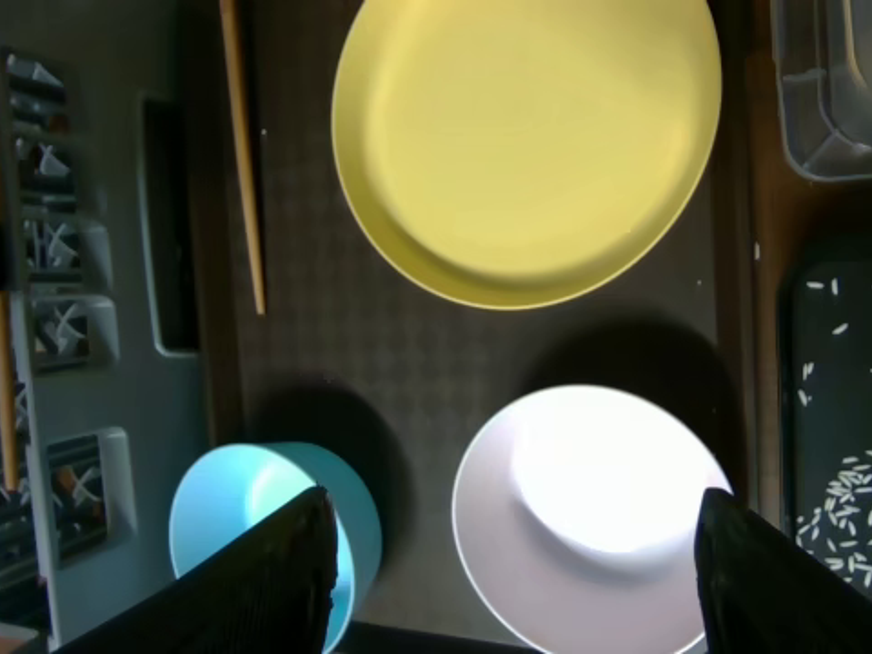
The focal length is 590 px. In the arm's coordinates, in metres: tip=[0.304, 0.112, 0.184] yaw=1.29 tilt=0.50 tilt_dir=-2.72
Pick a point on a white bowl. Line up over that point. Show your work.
White bowl: at (589, 471)
Where the gripper would land: (634, 392)
Gap right in the image ≈ -0.025 m
Gap up in the image ≈ -0.046 m
Image right, in the arm's axes = (cos(yaw), sin(yaw)) = (cos(1.29), sin(1.29)) = (0.277, 0.961)
Image up, in the arm's axes = (-sin(yaw), cos(yaw)) = (-0.961, 0.277)
Move = gap right × image right + gap up × image up = -0.025 × (0.277, 0.961) + (-0.046) × (-0.961, 0.277) = (0.037, -0.037) m
New position = tip + move = (0.304, 0.112) + (0.037, -0.037) = (0.341, 0.075) m
Length of the move = √(0.037² + (-0.037)²) = 0.052 m
Lined up already (within 0.02 m)? 0.052 ≥ 0.02, so no
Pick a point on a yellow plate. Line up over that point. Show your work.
Yellow plate: at (527, 108)
Where the gripper would land: (634, 392)
Gap right in the image ≈ -0.057 m
Gap up in the image ≈ 0.127 m
Image right, in the arm's axes = (cos(yaw), sin(yaw)) = (cos(1.29), sin(1.29)) = (0.277, 0.961)
Image up, in the arm's axes = (-sin(yaw), cos(yaw)) = (-0.961, 0.277)
Move = gap right × image right + gap up × image up = -0.057 × (0.277, 0.961) + 0.127 × (-0.961, 0.277) = (-0.138, -0.020) m
New position = tip + move = (0.304, 0.112) + (-0.138, -0.020) = (0.166, 0.092) m
Length of the move = √((-0.138)² + (-0.020)²) = 0.139 m
Lined up already (within 0.02 m)? 0.139 ≥ 0.02, so no
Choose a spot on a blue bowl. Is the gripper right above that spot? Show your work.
Blue bowl: at (242, 482)
Where the gripper would land: (634, 392)
Gap right in the image ≈ -0.226 m
Gap up in the image ≈ -0.071 m
Image right, in the arm's axes = (cos(yaw), sin(yaw)) = (cos(1.29), sin(1.29)) = (0.277, 0.961)
Image up, in the arm's axes = (-sin(yaw), cos(yaw)) = (-0.961, 0.277)
Move = gap right × image right + gap up × image up = -0.226 × (0.277, 0.961) + (-0.071) × (-0.961, 0.277) = (0.006, -0.237) m
New position = tip + move = (0.304, 0.112) + (0.006, -0.237) = (0.310, -0.125) m
Length of the move = √(0.006² + (-0.237)²) = 0.237 m
Lined up (within 0.02 m)? 0.237 ≥ 0.02, so no
